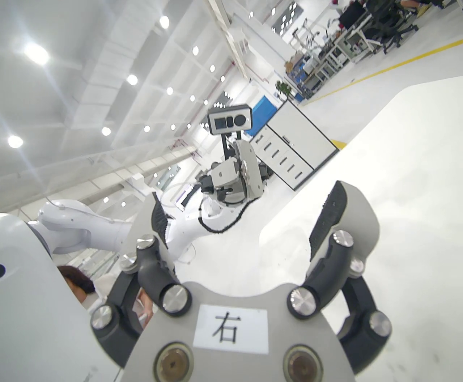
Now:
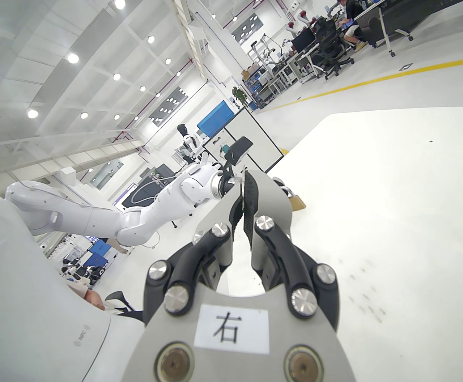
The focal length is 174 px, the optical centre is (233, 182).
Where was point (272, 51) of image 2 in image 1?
[317, 35]
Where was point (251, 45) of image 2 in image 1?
[293, 33]
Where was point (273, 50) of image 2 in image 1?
[317, 33]
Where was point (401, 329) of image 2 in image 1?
out of view
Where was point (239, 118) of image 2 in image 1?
[283, 112]
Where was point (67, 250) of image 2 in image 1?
hidden
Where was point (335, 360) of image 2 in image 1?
on the gripper
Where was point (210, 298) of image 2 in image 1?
on the gripper
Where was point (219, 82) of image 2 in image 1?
[262, 79]
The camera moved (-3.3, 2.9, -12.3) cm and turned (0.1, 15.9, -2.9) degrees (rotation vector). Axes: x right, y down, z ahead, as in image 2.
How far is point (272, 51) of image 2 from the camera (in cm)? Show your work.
Match in image 1: (317, 35)
Lens distortion: too large to triangulate
Depth by eye ≈ 590.8 cm
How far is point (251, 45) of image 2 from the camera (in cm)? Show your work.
Match in image 1: (293, 33)
Lens distortion: too large to triangulate
Depth by eye ≈ 601.7 cm
